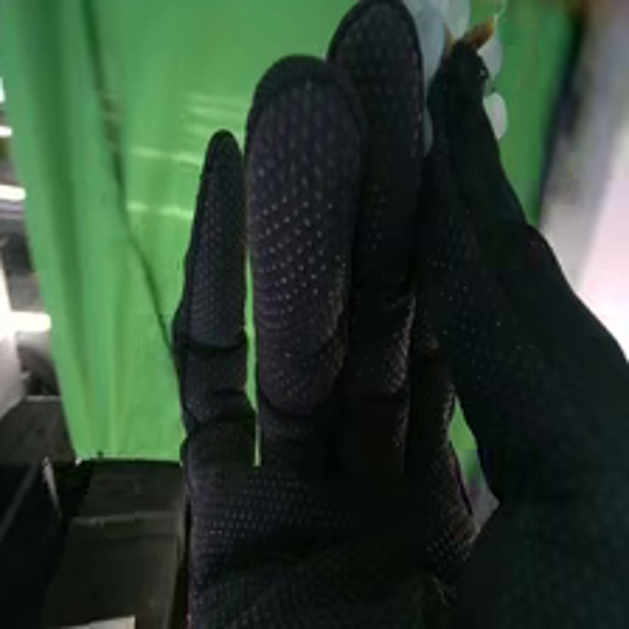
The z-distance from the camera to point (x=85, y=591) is 185.0cm.
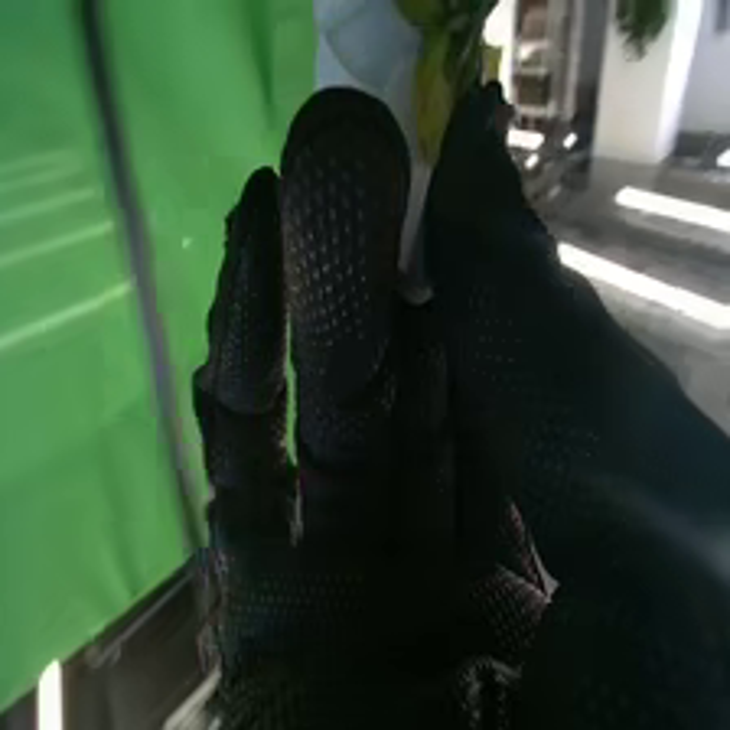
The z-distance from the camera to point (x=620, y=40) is 393.3cm.
